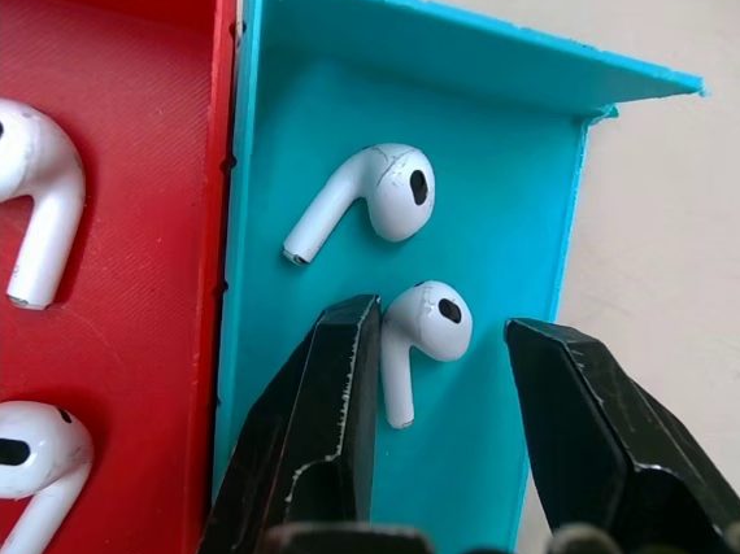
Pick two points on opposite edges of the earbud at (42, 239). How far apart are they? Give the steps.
Actual size ≈ 3.2 cm
Edge pixels: (42, 113), (42, 308)
Size in pixels = 308 - 113 = 195 px
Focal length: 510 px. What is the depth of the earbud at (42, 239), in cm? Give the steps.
Depth = focal length * actual size / size in pixels = 510 * 3.2 / 195 = 8.4 cm
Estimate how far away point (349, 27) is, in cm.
8.0
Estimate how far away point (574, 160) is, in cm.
11.3
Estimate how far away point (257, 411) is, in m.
0.071
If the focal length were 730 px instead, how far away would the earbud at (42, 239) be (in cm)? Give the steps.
Depth = focal length * actual size / size in pixels = 730 * 3.2 / 195 = 12.0 cm
